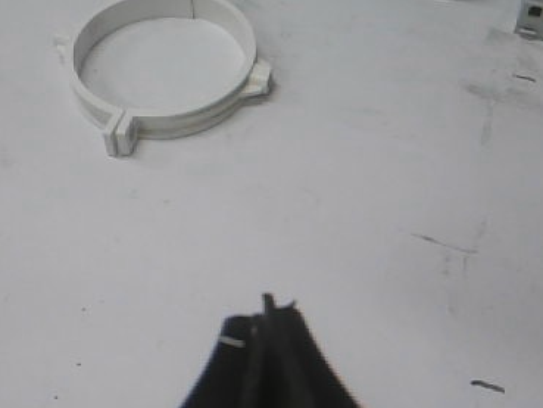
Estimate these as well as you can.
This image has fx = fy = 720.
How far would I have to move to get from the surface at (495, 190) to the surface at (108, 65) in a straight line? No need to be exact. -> It's about 10 inches.
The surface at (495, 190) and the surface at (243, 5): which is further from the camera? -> The surface at (243, 5), I'd say.
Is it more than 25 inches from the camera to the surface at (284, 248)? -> No.
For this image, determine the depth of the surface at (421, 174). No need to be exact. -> It's 17 inches away.
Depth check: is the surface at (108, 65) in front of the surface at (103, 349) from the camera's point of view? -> No.
